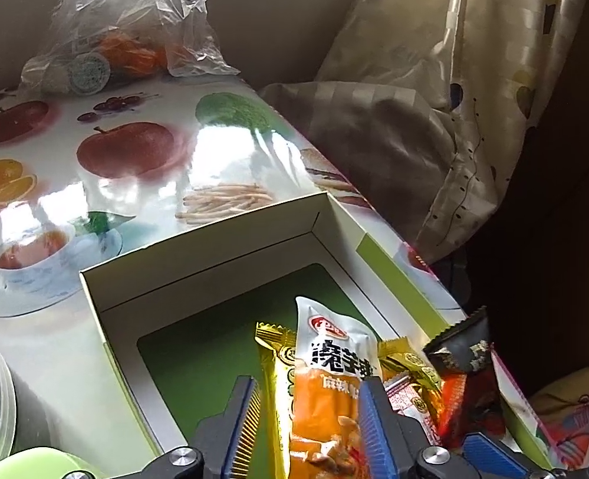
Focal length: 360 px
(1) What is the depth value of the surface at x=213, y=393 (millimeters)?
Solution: Maybe 155 mm.
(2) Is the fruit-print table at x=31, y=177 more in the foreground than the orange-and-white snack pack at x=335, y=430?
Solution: No.
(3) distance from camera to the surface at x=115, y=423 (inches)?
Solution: It's roughly 5.3 in from the lens.
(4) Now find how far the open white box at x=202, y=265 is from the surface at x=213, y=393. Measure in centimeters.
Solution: It's about 7.0 cm.
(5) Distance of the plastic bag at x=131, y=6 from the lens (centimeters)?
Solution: I'd say 27.3 cm.
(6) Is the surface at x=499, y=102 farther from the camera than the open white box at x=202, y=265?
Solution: Yes.
